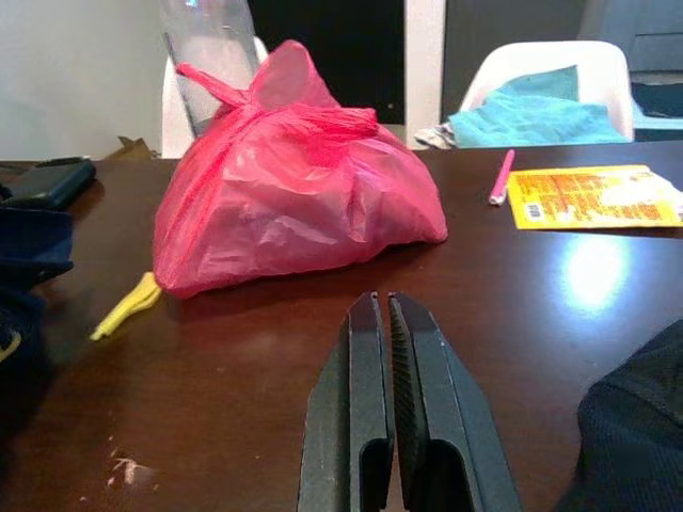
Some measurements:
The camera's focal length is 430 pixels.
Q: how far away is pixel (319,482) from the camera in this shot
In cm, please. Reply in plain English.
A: Along the camera's viewing axis, pixel (319,482) is 6.1 cm out.
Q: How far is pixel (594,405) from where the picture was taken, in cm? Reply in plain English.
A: Pixel (594,405) has a depth from the camera of 19.1 cm.
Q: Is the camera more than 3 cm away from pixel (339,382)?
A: Yes.
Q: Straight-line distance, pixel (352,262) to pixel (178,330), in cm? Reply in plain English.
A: Between pixel (352,262) and pixel (178,330), the distance is 12.8 cm.
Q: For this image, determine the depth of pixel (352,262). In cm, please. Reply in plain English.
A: The camera is separated from pixel (352,262) by 30.7 cm.
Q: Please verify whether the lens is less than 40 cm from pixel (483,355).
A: Yes.
